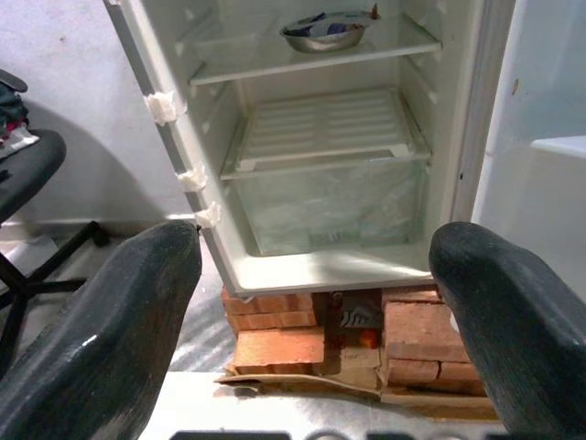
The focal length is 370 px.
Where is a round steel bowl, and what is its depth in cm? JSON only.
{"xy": [324, 32], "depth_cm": 57.8}
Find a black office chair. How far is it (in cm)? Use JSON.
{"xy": [27, 174], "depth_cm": 88.1}
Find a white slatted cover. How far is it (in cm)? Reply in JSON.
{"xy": [320, 127], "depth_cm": 74.0}
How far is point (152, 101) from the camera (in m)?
0.516
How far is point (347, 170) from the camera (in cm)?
69.0
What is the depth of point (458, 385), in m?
0.751
